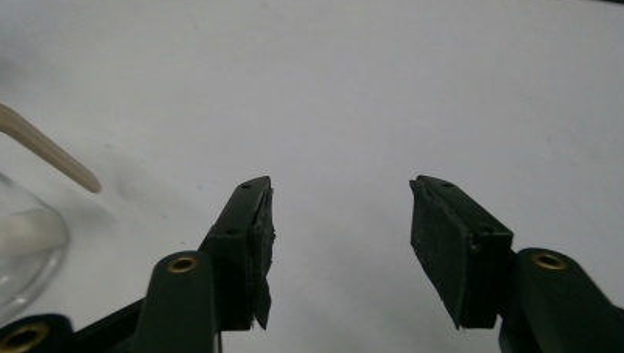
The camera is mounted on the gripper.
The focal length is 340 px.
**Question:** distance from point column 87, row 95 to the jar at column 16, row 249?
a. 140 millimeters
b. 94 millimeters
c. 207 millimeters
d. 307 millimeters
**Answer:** a. 140 millimeters

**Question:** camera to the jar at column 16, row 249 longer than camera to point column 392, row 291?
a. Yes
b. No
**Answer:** a. Yes

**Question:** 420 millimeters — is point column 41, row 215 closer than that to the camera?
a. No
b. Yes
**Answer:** b. Yes

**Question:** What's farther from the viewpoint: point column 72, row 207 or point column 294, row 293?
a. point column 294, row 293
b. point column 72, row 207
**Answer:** b. point column 72, row 207

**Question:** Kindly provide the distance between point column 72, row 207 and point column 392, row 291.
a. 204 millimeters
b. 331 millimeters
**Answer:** a. 204 millimeters

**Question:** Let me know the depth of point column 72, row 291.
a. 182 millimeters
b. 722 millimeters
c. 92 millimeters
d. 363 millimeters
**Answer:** a. 182 millimeters

